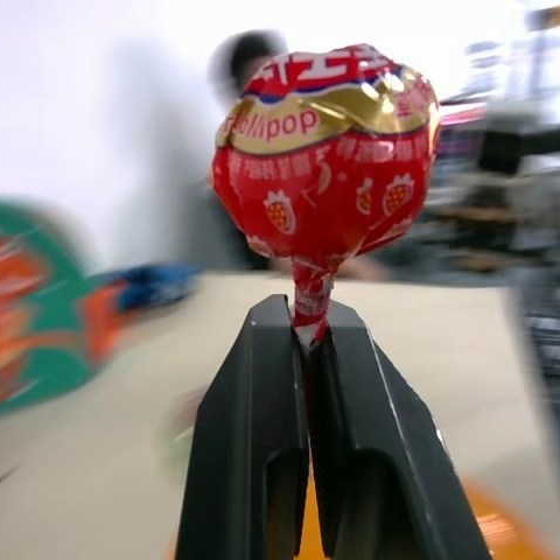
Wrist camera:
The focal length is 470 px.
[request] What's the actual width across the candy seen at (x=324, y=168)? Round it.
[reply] ~0.03 metres
